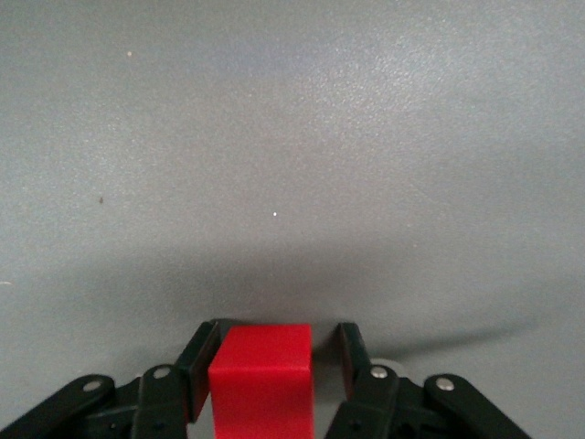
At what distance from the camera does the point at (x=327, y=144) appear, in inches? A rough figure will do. Approximately 6 in.
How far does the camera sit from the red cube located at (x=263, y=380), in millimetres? The camera is 117 mm from the red cube located at (x=263, y=380).
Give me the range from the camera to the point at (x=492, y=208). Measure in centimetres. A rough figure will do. 14 cm or so.
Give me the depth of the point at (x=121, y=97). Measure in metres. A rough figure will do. 0.14 m or so.
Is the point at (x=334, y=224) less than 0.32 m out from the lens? Yes
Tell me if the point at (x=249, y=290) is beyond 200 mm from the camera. No
